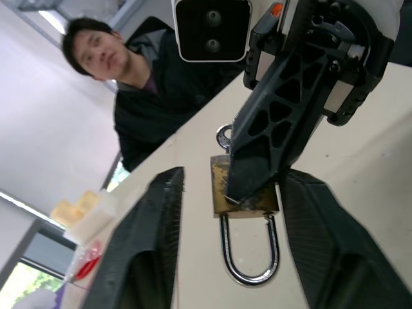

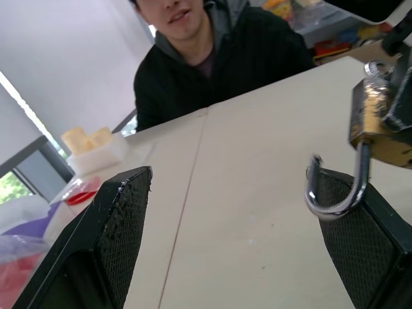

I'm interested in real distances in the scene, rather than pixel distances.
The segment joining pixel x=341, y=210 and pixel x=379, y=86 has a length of 5 cm.
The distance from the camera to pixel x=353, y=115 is 9 cm.
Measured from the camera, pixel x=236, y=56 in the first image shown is 16 cm away.
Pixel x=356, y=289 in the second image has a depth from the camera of 7 cm.
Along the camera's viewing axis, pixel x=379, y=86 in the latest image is 9 cm out.
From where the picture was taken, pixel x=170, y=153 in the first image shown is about 72 cm away.
